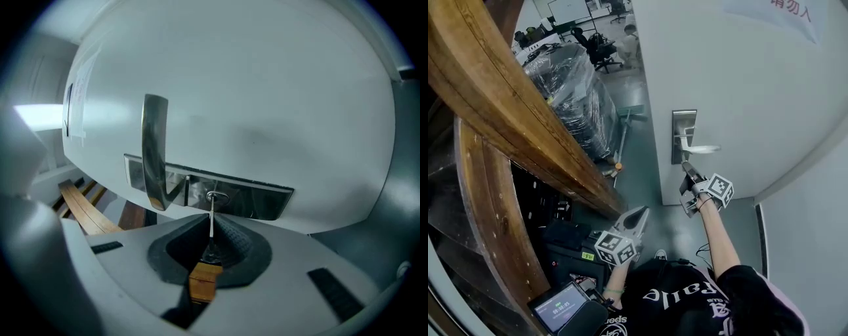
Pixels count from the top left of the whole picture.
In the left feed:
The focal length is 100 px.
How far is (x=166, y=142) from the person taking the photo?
0.151 m

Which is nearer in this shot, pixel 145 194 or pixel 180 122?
pixel 180 122

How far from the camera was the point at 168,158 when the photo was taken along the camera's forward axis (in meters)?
0.159

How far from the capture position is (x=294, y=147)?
124 millimetres

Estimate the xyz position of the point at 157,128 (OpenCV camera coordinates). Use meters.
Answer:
(-0.052, -0.038, 0.088)

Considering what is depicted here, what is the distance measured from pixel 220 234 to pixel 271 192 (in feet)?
0.378

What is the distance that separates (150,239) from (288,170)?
190 mm

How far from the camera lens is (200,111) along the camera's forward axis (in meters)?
0.130

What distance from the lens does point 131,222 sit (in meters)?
0.559

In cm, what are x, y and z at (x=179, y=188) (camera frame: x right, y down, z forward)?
(-5.3, 3.7, 16.0)

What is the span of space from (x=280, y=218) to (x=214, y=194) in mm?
149

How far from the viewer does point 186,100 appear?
128 mm

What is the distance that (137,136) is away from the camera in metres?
0.156

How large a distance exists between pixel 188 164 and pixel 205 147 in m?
0.040

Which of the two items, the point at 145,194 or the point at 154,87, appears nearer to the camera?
the point at 154,87

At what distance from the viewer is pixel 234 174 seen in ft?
0.498

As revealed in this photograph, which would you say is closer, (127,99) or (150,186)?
(150,186)
